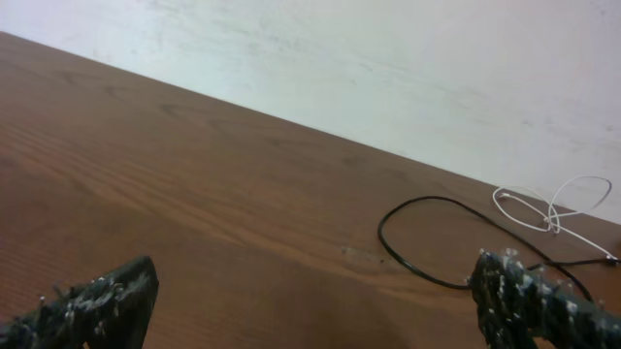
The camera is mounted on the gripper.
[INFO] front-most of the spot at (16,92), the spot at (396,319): spot at (396,319)
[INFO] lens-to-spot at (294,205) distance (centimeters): 40.2
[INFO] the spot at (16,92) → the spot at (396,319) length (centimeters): 61.1
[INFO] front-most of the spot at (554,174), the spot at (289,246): spot at (289,246)
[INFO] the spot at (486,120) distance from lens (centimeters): 55.9
